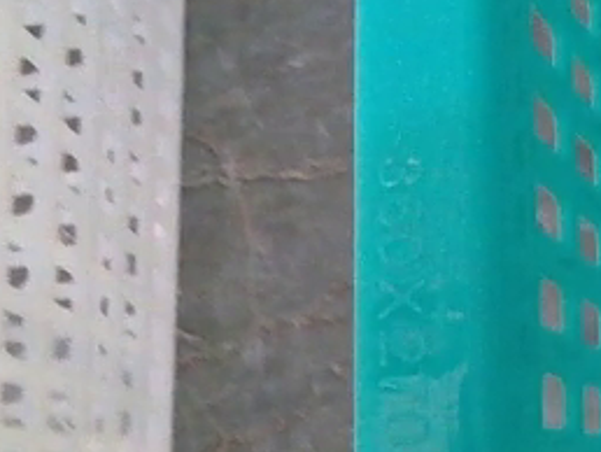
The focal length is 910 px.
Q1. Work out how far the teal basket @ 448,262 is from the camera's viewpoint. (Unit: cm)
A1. 8.0cm

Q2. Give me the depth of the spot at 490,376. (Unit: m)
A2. 0.077m

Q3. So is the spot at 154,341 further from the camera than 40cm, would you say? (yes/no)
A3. no

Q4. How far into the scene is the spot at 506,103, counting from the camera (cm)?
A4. 8.7cm

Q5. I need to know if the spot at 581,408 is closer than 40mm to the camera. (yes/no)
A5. no

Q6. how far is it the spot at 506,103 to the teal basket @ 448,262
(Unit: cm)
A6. 1.8cm

